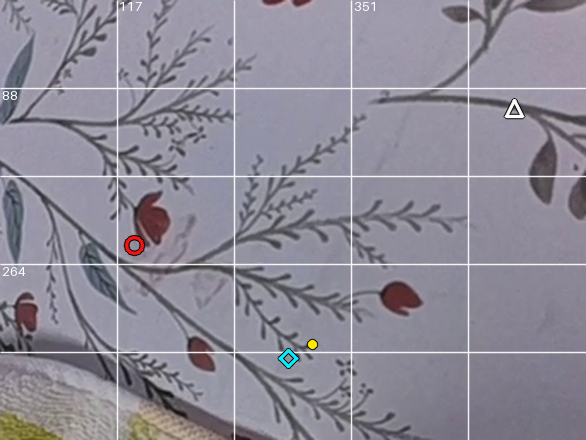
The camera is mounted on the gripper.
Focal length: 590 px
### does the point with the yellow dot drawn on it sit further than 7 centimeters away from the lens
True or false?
True

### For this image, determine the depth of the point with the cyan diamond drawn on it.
10.7 centimeters

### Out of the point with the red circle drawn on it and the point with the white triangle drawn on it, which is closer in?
The point with the white triangle drawn on it

